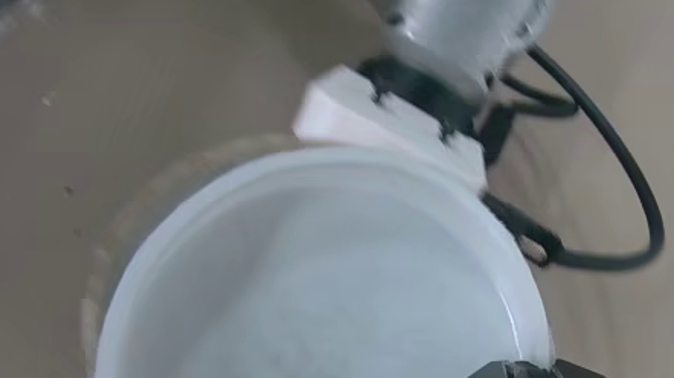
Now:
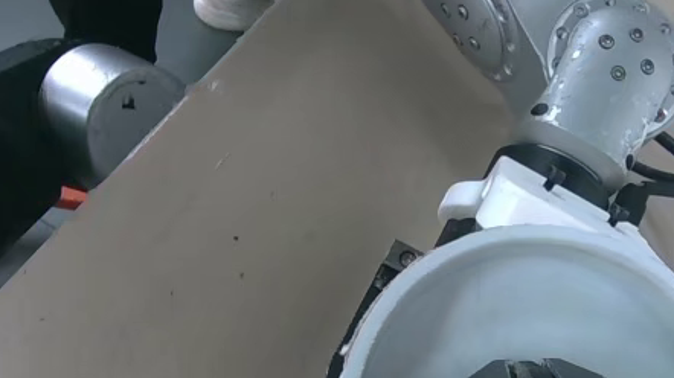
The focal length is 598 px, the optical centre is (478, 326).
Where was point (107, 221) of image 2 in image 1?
out of view
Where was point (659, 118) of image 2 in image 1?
[522, 33]
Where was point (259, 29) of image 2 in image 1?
out of view
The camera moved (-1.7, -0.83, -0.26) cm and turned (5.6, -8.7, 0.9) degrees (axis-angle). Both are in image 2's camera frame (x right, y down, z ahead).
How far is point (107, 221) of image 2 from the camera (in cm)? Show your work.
In image 1: out of view, so can't triangulate
Depth by eye ≈ 21.5 cm
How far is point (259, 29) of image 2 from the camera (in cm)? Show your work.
In image 1: out of view, so can't triangulate
Depth by eye ≈ 25.4 cm
